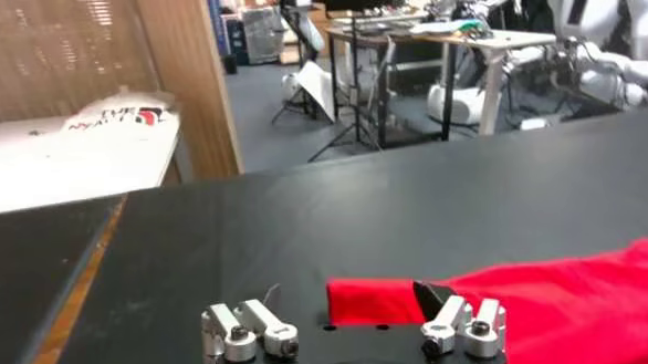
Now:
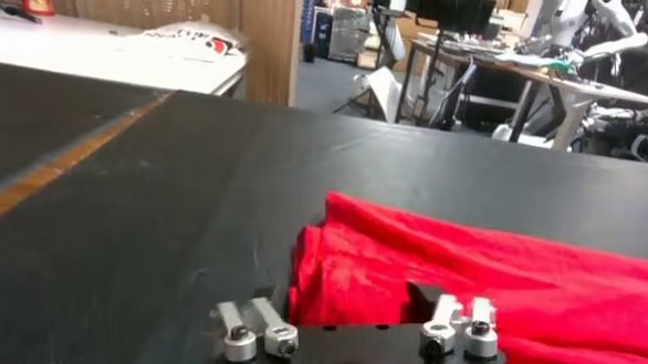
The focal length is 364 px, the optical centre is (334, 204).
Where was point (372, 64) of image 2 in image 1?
[295, 58]
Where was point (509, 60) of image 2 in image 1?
[423, 31]
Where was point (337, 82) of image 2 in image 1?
[267, 87]
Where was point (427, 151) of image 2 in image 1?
[381, 180]
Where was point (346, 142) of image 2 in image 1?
[309, 199]
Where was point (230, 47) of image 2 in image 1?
[159, 112]
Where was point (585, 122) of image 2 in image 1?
[506, 68]
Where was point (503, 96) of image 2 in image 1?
[427, 56]
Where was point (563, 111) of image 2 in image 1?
[484, 63]
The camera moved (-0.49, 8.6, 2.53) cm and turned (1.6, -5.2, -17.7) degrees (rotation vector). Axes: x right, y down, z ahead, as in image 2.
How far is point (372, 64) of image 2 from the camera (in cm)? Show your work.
In image 1: (295, 58)
Lens distortion: small
Corrected for the turn = (295, 58) rotated by (-1.6, 5.2, 17.7) degrees = (372, 70)
Shift in y = 70 - 64 = 6 px, too small to triangulate
Depth by eye ≈ 572.4 cm
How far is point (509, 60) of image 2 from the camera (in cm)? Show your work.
In image 1: (423, 31)
Lens distortion: small
Corrected for the turn = (423, 31) rotated by (-1.6, 5.2, 17.7) degrees = (506, 79)
Shift in y = 79 - 60 = 19 px
Pixels from centre = 79 - 204 = -125 px
Depth = (focal length × move down - pixels from centre × move ahead) / shift = (364 × 8.6 - (-125) × 2.53) / 19 = (3130.4 - (-316.25)) / 19 = 3446.65 / 19 = 181.4 cm
